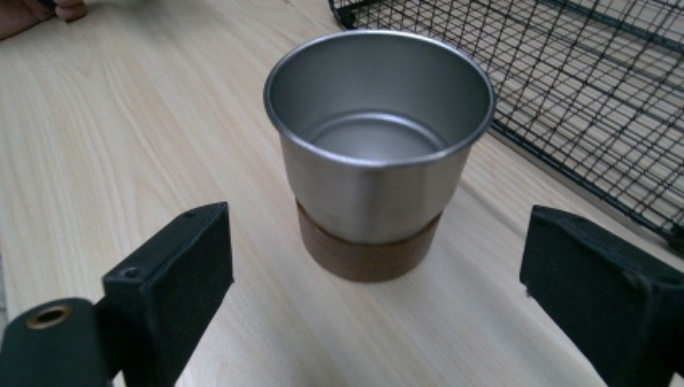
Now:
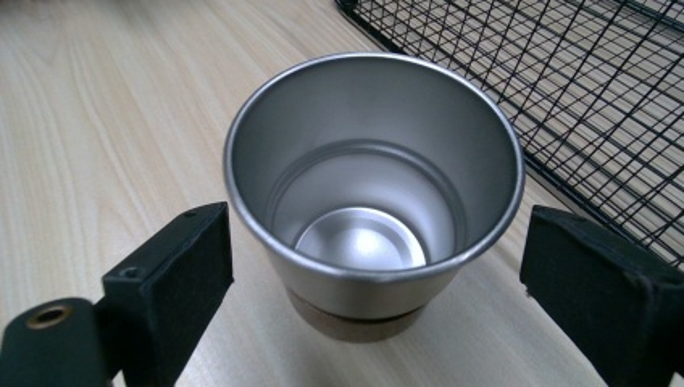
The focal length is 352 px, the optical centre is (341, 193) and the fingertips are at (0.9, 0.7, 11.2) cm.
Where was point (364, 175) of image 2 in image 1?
[368, 140]
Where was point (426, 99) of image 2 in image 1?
[418, 67]
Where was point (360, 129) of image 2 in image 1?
[364, 100]
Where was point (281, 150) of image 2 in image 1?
[301, 114]
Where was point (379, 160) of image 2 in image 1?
[380, 127]
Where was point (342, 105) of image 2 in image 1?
[350, 77]
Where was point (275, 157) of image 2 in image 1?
[296, 117]
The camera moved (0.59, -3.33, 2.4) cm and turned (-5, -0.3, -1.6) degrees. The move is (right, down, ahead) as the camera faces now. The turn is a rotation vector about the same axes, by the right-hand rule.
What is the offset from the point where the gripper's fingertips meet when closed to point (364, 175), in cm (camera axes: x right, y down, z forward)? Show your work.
Same point in image 1: (368, 140)
Lens distortion: small
Corrected for the turn = (368, 140) rotated by (5, 0.3, 1.6) degrees = (372, 109)
Shift in y = 109 - 175 = -66 px
Pixels from centre = 109 - 193 = -84 px
Depth = (focal length × move down - pixels from centre × move ahead) / shift = (352 × (-3.33) - (-84) × 2.4) / (-66) = (-1172.16 - (-201.6)) / (-66) = -970.56 / (-66) = 14.7 cm
Right of the camera = (x - centre x) × depth / focal length = (364 - 341) × 14.7 / 352 = 1.0 cm
Down from the camera = (y - centre y) × depth / focal length = (175 - 193) × 14.7 / 352 = -0.8 cm
Offset = (right, down, depth) - fingertips = (1.0, -0.8, 14.7) - (0.9, 0.7, 11.2) = (0.1, -1.5, 3.5) cm
Would the fingertips close on that exact spot? no
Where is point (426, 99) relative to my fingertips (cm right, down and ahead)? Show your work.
Same point in image 1: (418, 67)
Lens distortion: small
Corrected for the turn = (418, 67) rotated by (5, 0.3, 1.6) degrees = (427, 33)
Shift in y = 33 - 99 = -66 px
Pixels from centre = 33 - 193 = -160 px
Depth = (focal length × move down - pixels from centre × move ahead) / shift = (352 × (-3.33) - (-160) × 2.4) / (-66) = (-1172.16 - (-384)) / (-66) = -788.16 / (-66) = 11.9 cm
Right of the camera = (x - centre x) × depth / focal length = (426 - 341) × 11.9 / 352 = 2.9 cm
Down from the camera = (y - centre y) × depth / focal length = (99 - 193) × 11.9 / 352 = -3.2 cm
Offset = (right, down, depth) - fingertips = (2.9, -3.2, 11.9) - (0.9, 0.7, 11.2) = (2.0, -3.9, 0.7) cm
Would the fingertips close on that exact spot? no
